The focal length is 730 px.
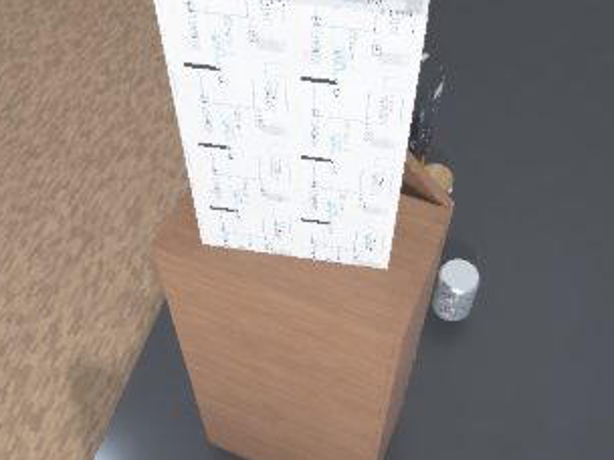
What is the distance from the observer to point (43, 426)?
2013mm

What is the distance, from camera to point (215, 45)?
55.0 centimetres

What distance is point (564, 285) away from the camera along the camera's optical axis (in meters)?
1.428

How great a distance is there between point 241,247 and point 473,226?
84.9 centimetres

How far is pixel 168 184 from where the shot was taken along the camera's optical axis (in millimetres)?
2505

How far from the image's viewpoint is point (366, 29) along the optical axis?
51.3 centimetres

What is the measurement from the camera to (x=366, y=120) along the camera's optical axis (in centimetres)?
58.7

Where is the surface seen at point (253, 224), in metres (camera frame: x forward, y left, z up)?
(0.735, 0.054, 0.006)

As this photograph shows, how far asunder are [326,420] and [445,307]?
18.37 inches

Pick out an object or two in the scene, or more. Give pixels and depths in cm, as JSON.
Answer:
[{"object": "can", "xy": [455, 289], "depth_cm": 129.5}, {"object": "box", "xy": [293, 95], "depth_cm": 57.9}]

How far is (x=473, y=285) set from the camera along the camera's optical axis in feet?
4.264

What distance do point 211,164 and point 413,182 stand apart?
11.10 inches

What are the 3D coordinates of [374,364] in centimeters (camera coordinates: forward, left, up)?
(77.5, -7.2, -14.1)

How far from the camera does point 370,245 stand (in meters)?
0.729
